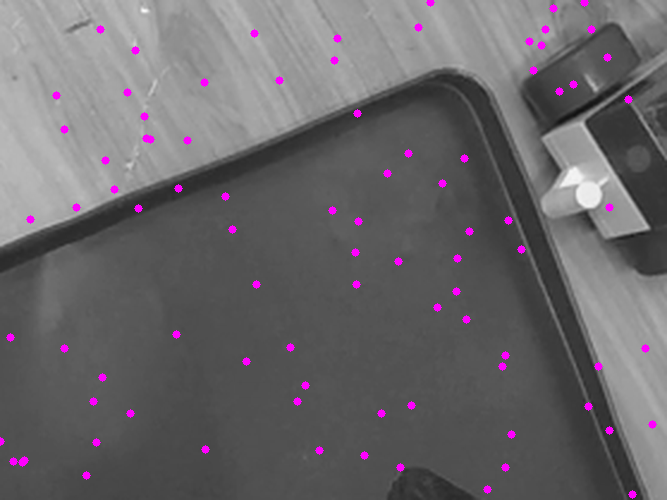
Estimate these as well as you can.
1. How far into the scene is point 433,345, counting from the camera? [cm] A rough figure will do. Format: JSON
{"result_cm": 28}
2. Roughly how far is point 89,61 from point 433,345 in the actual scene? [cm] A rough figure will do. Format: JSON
{"result_cm": 12}
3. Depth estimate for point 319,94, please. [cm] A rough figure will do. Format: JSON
{"result_cm": 28}
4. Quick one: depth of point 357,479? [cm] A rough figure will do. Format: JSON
{"result_cm": 27}
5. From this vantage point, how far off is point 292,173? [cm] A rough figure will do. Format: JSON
{"result_cm": 27}
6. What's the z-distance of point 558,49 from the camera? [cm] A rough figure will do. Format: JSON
{"result_cm": 30}
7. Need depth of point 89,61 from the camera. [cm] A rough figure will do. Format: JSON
{"result_cm": 26}
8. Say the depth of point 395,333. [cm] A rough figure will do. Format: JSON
{"result_cm": 27}
